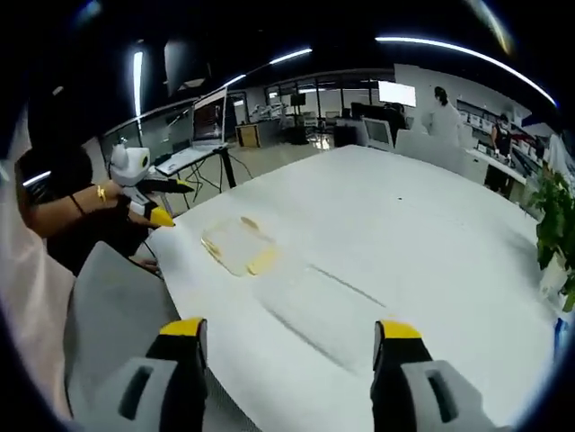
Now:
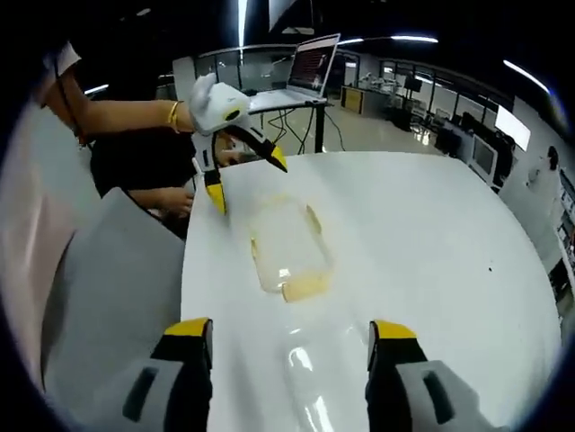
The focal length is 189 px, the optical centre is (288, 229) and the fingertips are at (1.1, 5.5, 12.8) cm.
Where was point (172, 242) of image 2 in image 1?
[153, 280]
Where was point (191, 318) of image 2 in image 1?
[186, 318]
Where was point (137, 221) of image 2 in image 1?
[121, 268]
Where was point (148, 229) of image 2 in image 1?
[131, 273]
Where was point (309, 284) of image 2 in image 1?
[265, 258]
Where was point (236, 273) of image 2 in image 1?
[211, 275]
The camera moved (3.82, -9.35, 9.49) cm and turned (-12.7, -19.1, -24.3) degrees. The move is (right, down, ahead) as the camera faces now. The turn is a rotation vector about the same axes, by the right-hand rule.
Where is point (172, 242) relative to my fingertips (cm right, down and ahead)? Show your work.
In image 1: (153, 280)
Lens distortion: too large to triangulate
Depth ~ 28.7 cm
Right of the camera ~ -20.3 cm
Down from the camera ~ 2.2 cm
Offset = (right, down, depth) - fingertips = (-20.3, 2.2, 28.7) - (1.1, 5.5, 12.8) = (-21.4, -3.3, 15.9) cm
Between the fingers? no
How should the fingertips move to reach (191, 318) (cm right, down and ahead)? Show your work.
In image 1: (186, 318)
Lens distortion: too large to triangulate
Depth ~ 21.3 cm
Right of the camera ~ -13.2 cm
Down from the camera ~ 12.0 cm
Offset = (right, down, depth) - fingertips = (-13.2, 12.0, 21.3) - (1.1, 5.5, 12.8) = (-14.3, 6.5, 8.5) cm
Between the fingers? no
